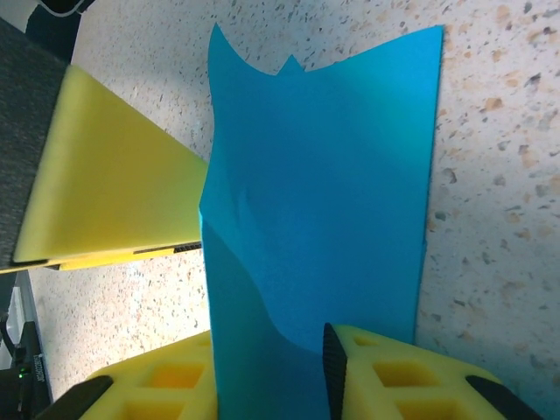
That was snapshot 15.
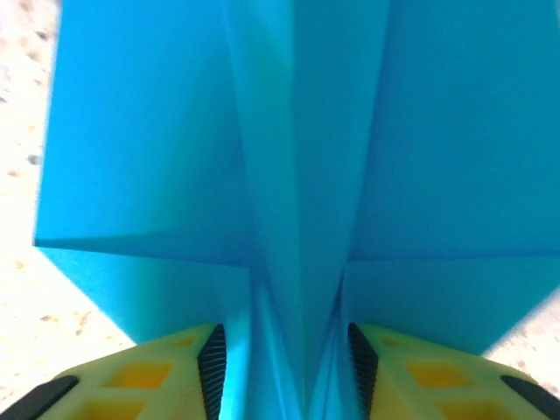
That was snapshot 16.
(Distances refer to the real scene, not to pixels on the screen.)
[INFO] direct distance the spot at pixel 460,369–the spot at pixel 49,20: 12.6 cm
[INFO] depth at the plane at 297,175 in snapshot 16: 8.5 cm
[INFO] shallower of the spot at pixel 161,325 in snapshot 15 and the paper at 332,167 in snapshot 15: the paper at 332,167 in snapshot 15
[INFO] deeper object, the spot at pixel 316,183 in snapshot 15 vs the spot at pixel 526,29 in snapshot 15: the spot at pixel 316,183 in snapshot 15
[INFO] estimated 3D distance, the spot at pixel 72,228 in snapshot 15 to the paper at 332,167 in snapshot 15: 7.7 cm
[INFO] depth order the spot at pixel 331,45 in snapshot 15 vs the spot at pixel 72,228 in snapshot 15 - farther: the spot at pixel 331,45 in snapshot 15
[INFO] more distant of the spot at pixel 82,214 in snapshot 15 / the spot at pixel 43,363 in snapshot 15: the spot at pixel 43,363 in snapshot 15
